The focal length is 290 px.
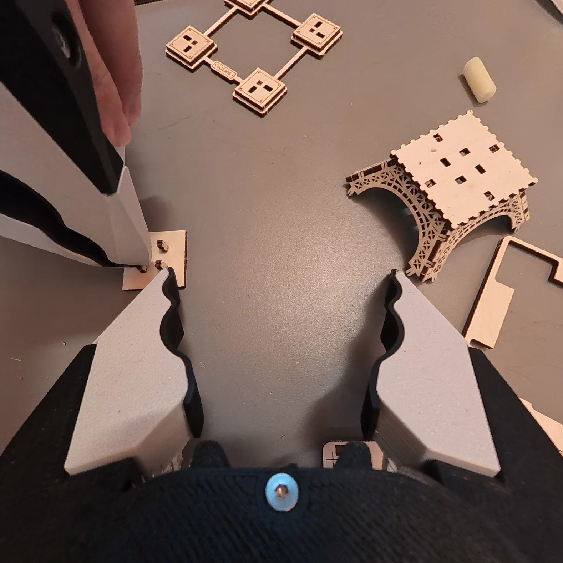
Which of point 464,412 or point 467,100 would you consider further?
point 467,100

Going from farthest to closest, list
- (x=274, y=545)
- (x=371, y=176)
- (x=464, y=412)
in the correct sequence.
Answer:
(x=371, y=176) → (x=464, y=412) → (x=274, y=545)

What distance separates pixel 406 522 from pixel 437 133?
0.154 metres

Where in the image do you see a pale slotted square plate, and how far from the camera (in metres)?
(169,246), 0.156 metres

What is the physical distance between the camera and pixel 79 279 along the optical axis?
15.3 centimetres

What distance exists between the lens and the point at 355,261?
6.04 inches

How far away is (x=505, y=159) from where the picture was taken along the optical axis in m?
0.133

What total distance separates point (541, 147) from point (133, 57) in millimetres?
214

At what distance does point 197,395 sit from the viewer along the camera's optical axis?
7.6 centimetres

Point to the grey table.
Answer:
(273, 191)

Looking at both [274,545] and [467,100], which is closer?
[274,545]

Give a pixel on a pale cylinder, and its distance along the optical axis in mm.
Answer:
(479, 79), 176 mm

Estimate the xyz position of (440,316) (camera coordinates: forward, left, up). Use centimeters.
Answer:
(9.6, -5.4, -1.2)

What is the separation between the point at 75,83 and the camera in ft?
0.204

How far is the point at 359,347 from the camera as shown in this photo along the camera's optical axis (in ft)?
0.460

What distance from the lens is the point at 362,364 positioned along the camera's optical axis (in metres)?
0.138

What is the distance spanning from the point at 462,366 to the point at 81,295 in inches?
6.75

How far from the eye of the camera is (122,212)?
100 millimetres

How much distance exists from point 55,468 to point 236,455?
0.287 feet

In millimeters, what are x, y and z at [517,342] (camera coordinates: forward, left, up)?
(139, -116, -30)
